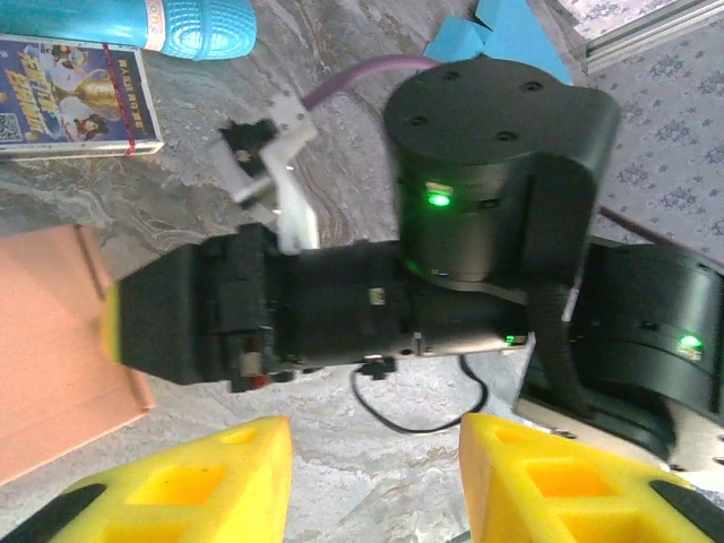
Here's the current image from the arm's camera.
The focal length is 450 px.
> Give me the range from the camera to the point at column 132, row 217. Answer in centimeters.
27.0 cm
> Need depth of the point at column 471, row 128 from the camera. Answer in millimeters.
125 mm
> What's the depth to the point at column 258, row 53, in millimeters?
338 mm
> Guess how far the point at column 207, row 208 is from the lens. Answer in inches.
11.9 in
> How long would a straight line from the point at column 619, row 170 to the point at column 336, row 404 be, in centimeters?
71.5 cm
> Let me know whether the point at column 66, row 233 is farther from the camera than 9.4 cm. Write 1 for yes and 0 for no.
1
